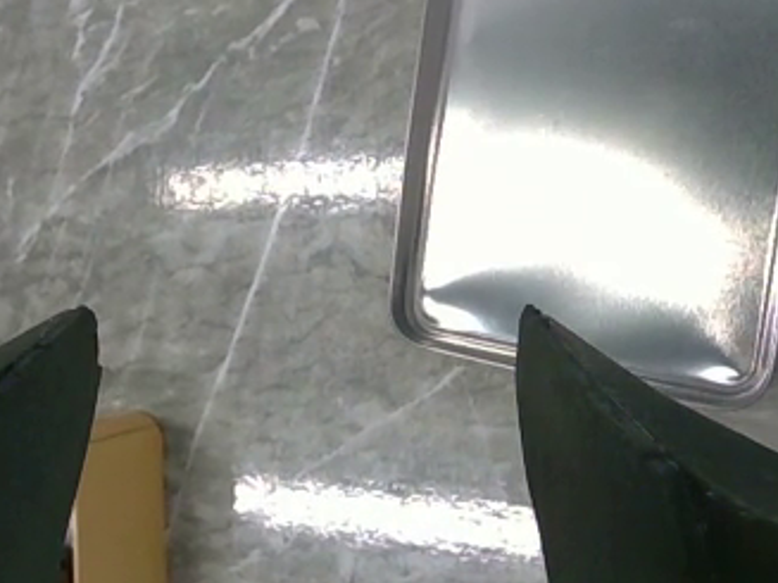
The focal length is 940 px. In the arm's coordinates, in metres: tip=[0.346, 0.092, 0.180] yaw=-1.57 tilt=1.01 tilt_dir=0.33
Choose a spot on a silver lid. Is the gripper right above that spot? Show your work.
Silver lid: pixel (638, 58)
Spot straight below the gripper: (562, 301)
Gap right in the image ≈ 0.025 m
Gap up in the image ≈ 0.076 m
Image right, in the arm's axes = (cos(yaw), sin(yaw)) = (cos(-1.57), sin(-1.57)) = (0.001, -1.000)
Image up, in the arm's axes = (-sin(yaw), cos(yaw)) = (1.000, 0.001)
Move = gap right * image right + gap up * image up = 0.025 * (0.001, -1.000) + 0.076 * (1.000, 0.001) = (0.076, -0.025) m
Target = tip + move = (0.346, 0.092) + (0.076, -0.025) = (0.422, 0.067) m
Distance to move = sqrt(0.076^2 + (-0.025)^2) = 0.080 m
Lined up (within 0.02 m)? 0.080 >= 0.02, so no
